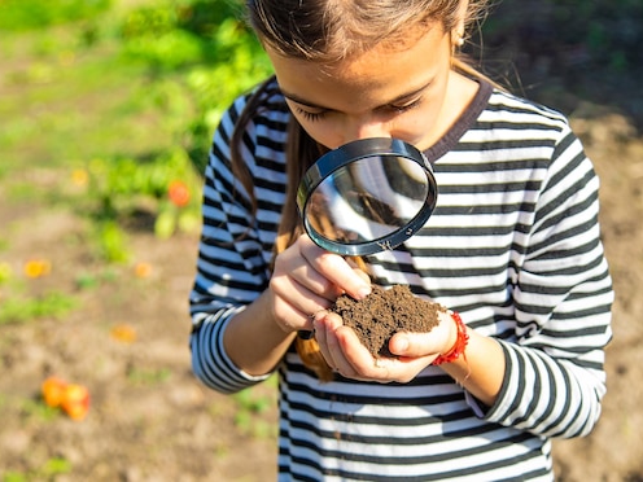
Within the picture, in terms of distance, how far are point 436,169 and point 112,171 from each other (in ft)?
15.1

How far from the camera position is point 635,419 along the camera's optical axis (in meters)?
3.85

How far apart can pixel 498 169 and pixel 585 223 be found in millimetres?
206

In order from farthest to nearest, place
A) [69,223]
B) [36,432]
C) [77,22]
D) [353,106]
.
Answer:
[77,22]
[69,223]
[36,432]
[353,106]

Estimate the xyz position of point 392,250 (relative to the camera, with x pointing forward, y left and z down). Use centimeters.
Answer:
(188, -15, 2)

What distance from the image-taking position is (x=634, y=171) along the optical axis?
5.30m

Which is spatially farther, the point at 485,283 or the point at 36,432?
the point at 36,432

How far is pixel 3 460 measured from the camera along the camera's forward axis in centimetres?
421

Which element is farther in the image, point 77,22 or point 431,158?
point 77,22

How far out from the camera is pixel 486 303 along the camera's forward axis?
6.24ft

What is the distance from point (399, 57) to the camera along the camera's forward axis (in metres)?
1.56

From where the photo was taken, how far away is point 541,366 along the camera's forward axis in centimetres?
186

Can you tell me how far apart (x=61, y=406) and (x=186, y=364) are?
65cm

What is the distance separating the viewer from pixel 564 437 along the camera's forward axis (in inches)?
77.3

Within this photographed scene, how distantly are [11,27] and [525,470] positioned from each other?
34.2ft

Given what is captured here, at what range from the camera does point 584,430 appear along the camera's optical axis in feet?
6.44

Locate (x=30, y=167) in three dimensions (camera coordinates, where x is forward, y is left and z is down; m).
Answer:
(7.01, 2.28, -0.57)

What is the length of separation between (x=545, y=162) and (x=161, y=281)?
3872mm

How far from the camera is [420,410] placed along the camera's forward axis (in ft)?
6.28

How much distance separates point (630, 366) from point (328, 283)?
2846 millimetres

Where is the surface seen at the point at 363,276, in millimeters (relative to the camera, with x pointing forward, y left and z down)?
(1676, -80, 67)

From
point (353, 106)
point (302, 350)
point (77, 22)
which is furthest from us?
point (77, 22)
